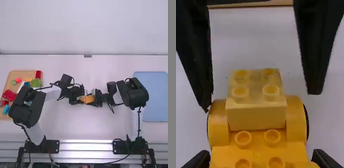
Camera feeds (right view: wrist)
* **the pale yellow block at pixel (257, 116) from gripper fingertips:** 2.5 cm.
